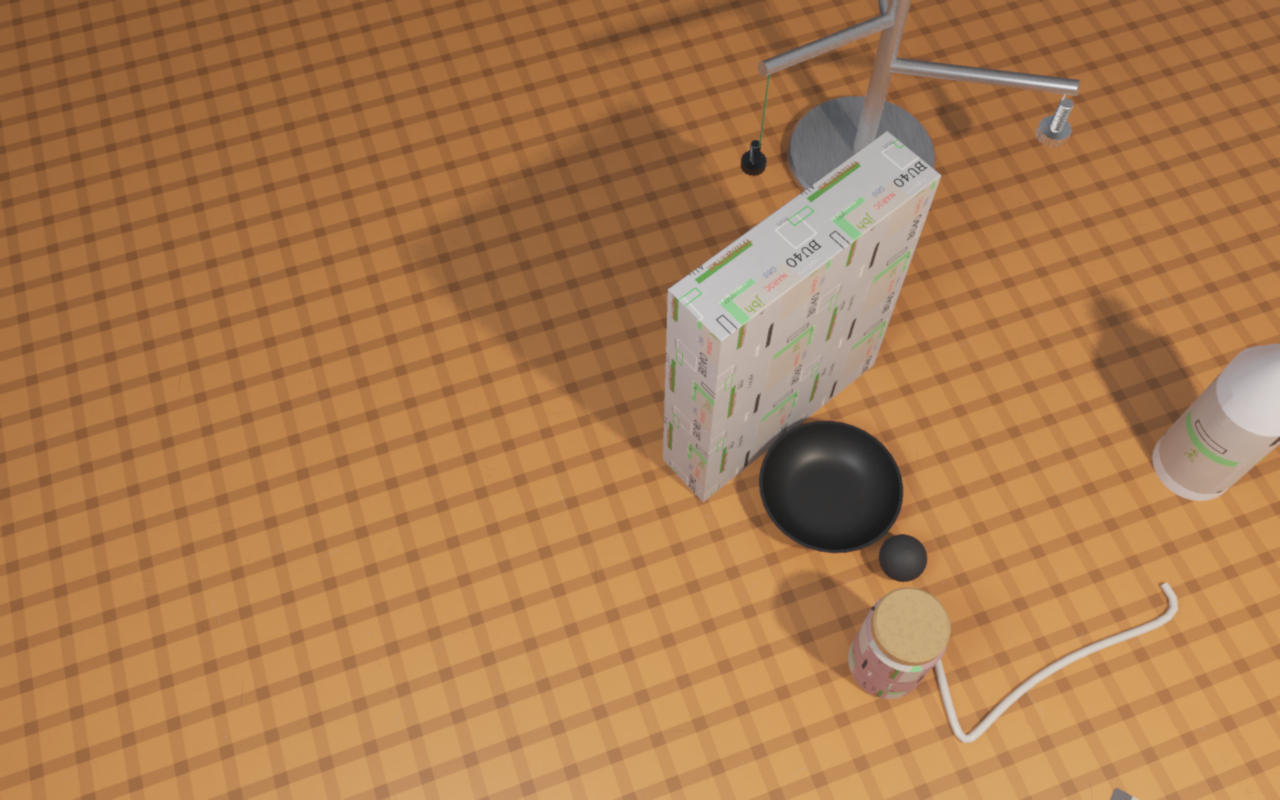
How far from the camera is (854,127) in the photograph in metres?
1.185

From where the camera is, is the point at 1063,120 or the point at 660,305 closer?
the point at 1063,120

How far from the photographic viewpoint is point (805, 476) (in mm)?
1016

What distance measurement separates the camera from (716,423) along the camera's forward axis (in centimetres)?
87.9

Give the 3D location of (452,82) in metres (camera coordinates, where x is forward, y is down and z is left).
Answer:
(1.234, -0.339, 0.200)

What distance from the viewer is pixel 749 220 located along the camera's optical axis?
114.9 centimetres

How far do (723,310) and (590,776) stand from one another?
39.0cm

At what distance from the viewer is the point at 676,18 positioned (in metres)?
1.275

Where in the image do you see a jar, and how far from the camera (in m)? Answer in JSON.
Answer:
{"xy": [899, 642], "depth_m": 0.838}

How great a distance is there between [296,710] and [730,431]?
1.360ft

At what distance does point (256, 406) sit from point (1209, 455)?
82.5cm

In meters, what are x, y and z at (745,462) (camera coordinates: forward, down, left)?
(1.011, 0.055, -0.092)

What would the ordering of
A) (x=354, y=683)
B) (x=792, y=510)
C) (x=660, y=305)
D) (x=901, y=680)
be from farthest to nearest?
(x=660, y=305) → (x=792, y=510) → (x=354, y=683) → (x=901, y=680)

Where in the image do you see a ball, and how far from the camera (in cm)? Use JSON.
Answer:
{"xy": [903, 558], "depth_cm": 94.5}

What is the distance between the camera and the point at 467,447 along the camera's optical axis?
103.6 cm

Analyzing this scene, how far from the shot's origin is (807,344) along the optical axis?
893 millimetres

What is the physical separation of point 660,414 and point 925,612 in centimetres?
31.2

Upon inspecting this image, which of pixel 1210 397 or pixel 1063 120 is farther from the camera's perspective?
pixel 1063 120

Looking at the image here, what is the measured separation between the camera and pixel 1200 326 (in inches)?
42.90
